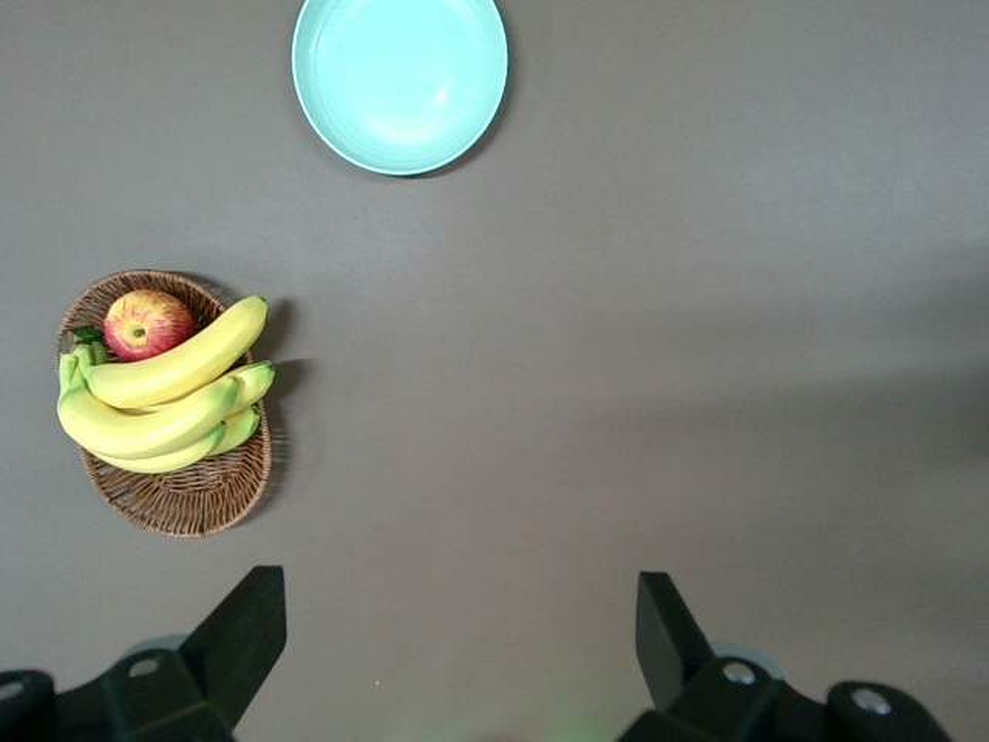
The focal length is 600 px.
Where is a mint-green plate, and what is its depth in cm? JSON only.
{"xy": [399, 78], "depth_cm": 56.2}
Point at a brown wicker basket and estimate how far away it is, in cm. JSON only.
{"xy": [201, 498], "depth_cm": 64.4}
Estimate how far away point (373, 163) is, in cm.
56.4
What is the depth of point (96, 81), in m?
0.580
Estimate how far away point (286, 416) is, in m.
0.634
